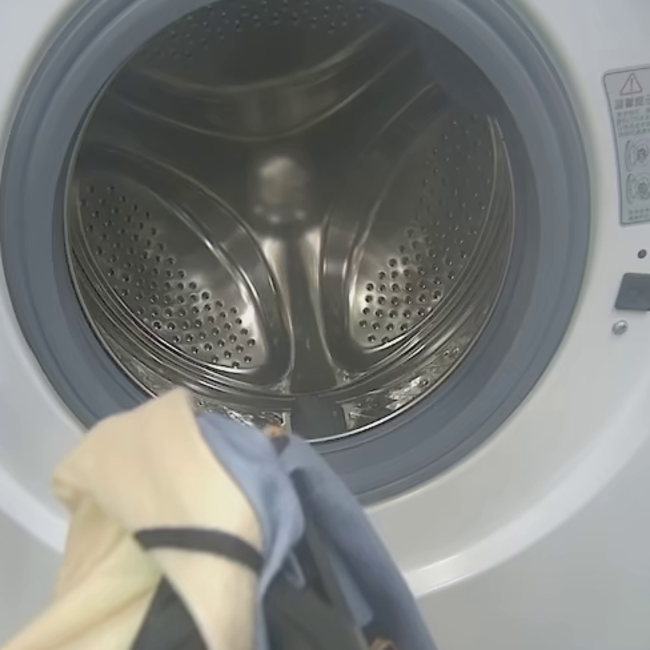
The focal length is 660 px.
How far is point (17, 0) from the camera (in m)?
0.32
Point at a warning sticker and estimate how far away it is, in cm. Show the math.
Pixel: (630, 85)
Opposite edges: (629, 68), (646, 221)
Apparent span = sqrt((646 - 629)^2 + (221 - 68)^2) = 154 px
Physical span ≈ 8.4 cm
Depth = focal length * physical span / apparent span = 660 * 8.4 / 154 = 36.0 cm
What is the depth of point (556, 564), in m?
0.45
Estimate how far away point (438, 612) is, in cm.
47.2
